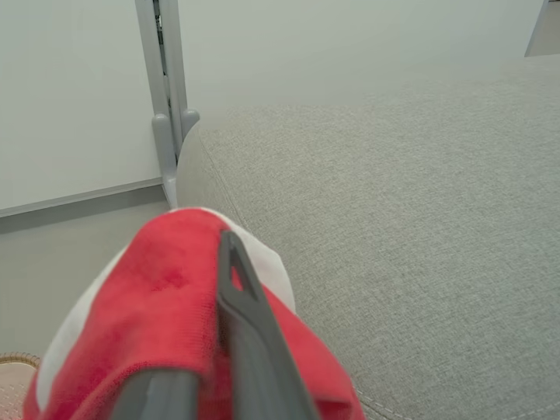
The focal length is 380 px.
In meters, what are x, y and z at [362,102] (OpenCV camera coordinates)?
(0.100, -0.134, 0.508)

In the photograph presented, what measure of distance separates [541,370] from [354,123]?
293 mm

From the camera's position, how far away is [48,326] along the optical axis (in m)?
0.612

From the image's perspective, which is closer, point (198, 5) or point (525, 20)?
point (198, 5)

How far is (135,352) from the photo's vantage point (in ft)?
0.212

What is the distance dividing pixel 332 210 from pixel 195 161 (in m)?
0.227

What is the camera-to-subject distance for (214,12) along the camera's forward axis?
0.739 metres

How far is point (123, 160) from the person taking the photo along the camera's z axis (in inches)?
32.34

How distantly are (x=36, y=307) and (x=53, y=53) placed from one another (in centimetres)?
48.6

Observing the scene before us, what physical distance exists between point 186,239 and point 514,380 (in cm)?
23.6

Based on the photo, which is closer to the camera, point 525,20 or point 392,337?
point 392,337

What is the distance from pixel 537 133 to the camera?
17.05 inches

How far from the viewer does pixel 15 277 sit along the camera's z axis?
0.697 metres

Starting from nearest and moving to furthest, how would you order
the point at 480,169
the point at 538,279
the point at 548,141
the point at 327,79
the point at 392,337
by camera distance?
the point at 392,337
the point at 538,279
the point at 480,169
the point at 548,141
the point at 327,79

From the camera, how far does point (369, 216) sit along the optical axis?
13.09 inches

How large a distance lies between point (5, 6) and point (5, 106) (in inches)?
7.26

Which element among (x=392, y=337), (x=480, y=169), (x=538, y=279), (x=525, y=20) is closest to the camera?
(x=392, y=337)

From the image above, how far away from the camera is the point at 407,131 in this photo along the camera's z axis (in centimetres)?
43.8

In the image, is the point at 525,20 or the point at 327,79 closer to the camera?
the point at 327,79

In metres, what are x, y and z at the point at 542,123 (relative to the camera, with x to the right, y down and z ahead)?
(0.270, -0.091, 0.453)

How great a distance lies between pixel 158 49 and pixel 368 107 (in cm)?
46.5

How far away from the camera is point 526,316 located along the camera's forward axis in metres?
0.267

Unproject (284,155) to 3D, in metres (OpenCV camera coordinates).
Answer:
(0.004, -0.058, 0.420)
